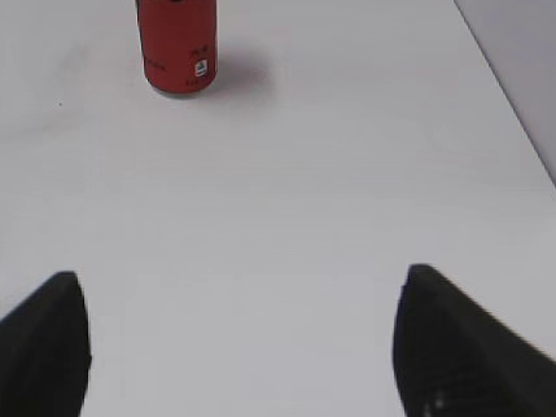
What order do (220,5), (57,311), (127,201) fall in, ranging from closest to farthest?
1. (57,311)
2. (127,201)
3. (220,5)

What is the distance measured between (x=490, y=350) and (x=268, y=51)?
0.450m

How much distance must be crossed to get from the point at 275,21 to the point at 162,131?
156mm

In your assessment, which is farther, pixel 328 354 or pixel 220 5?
pixel 220 5

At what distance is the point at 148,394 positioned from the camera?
34.2 centimetres

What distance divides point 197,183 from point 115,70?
0.129 m

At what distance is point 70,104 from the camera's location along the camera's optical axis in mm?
462

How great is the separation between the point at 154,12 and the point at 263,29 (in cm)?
13.2

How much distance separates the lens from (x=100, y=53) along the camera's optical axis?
19.55 inches

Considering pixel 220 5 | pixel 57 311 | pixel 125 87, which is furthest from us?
pixel 220 5

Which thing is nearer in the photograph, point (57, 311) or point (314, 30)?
point (57, 311)

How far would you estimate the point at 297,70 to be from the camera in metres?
0.503

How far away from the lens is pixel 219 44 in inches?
20.24

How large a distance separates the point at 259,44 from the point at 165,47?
10.4 cm

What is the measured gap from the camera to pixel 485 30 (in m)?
0.531

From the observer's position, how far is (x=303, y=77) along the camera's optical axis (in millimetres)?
499

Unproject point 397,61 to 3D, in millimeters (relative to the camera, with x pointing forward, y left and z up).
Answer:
(519, -97, 120)

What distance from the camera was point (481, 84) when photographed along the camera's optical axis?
20.09 inches

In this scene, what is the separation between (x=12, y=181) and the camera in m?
0.416

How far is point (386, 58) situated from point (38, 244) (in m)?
0.306

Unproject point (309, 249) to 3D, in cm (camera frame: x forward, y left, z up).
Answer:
(40.5, -2.0, -2.6)

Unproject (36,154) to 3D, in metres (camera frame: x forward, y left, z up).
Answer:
(0.432, 0.166, 0.037)

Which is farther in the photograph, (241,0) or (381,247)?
(241,0)
